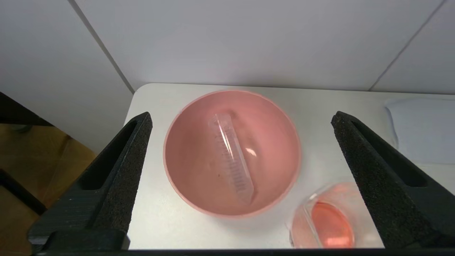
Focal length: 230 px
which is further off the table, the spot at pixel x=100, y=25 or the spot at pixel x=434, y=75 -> The spot at pixel x=100, y=25.
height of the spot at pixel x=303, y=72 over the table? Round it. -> 4 centimetres.
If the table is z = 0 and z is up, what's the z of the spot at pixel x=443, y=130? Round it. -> 0 centimetres.
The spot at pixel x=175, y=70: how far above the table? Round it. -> 4 centimetres.
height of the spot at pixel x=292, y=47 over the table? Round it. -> 9 centimetres.
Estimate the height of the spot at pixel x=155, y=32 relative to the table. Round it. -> 11 centimetres.
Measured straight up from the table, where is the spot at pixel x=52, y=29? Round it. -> 11 centimetres.
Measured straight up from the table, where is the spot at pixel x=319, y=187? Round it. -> 0 centimetres.
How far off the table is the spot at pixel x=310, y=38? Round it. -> 10 centimetres.
